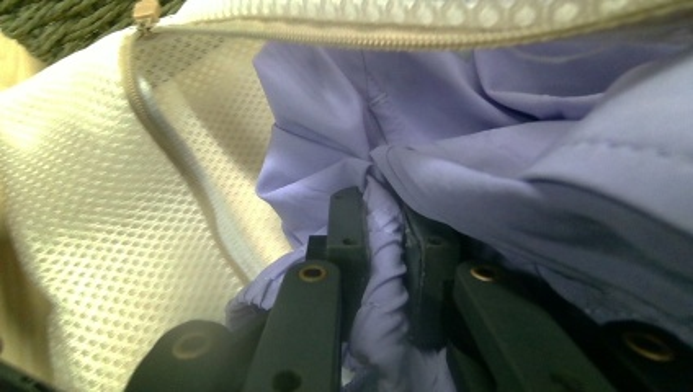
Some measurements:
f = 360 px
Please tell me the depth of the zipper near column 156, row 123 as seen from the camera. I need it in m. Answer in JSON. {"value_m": 0.143}
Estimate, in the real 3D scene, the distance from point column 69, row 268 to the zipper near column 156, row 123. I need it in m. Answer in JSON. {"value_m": 0.063}
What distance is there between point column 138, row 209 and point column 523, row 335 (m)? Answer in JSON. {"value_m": 0.138}
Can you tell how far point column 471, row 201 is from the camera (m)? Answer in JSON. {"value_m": 0.078}
